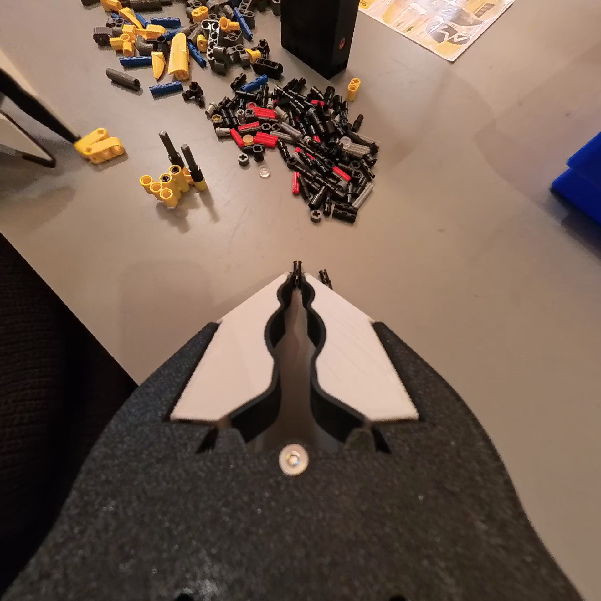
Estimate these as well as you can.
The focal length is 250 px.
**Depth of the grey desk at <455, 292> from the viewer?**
about 0.159 m

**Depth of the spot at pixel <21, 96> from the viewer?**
about 0.148 m

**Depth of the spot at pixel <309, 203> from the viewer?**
about 0.165 m

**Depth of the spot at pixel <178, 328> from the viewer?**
about 0.143 m

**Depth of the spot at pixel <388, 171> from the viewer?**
about 0.185 m

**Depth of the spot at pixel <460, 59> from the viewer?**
about 0.226 m

